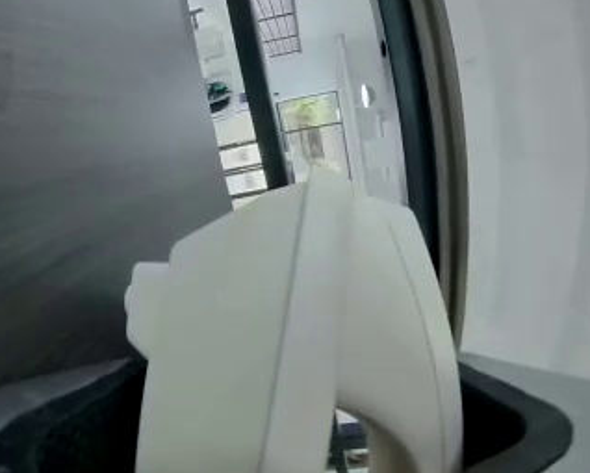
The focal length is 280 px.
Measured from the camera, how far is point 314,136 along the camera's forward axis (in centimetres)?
774.2

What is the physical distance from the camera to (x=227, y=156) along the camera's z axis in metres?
8.318

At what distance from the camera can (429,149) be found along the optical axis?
318 millimetres

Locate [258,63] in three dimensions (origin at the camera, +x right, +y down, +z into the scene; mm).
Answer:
(-44, -211, 307)

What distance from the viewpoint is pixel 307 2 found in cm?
456.5

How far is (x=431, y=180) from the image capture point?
33.2 centimetres

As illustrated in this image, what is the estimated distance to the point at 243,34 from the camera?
11.52 inches

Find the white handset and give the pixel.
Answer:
[288,401]

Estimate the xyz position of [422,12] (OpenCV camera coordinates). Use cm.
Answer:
(14.6, -25.3, 25.0)

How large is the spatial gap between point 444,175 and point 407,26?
18.3 cm

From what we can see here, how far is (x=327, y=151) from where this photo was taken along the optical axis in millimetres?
7844

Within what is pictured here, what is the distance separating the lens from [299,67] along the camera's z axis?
6999mm
